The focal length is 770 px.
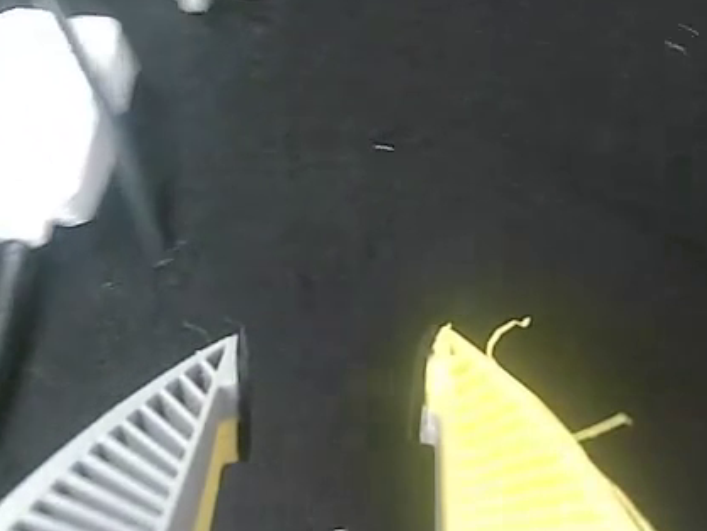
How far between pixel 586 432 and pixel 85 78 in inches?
5.38

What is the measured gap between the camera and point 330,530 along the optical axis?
0.164 meters

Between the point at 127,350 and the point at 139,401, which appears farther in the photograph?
the point at 127,350

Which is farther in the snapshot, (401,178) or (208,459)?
(401,178)

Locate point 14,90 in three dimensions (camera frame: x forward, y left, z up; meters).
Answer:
(0.170, 0.076, 0.039)

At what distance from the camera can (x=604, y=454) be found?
173 millimetres

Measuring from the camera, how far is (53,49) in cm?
17.3

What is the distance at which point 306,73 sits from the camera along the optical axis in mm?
200

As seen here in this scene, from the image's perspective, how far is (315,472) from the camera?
168 millimetres

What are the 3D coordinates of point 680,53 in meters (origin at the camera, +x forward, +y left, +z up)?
(0.207, -0.086, 0.056)

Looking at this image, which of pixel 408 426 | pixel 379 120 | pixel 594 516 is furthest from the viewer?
pixel 379 120

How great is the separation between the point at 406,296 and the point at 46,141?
0.089 meters

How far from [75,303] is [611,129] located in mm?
139

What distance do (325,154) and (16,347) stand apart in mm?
86

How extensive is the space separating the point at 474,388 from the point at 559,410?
76mm

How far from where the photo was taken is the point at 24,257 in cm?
17.5

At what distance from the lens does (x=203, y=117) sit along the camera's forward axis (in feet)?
0.637

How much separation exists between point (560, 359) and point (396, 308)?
0.039 m

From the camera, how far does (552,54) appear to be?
205 mm

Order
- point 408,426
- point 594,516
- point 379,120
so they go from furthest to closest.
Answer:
1. point 379,120
2. point 408,426
3. point 594,516

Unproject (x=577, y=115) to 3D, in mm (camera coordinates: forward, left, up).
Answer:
(200, -57, 38)

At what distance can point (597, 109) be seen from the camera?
201mm

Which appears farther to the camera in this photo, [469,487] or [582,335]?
[582,335]
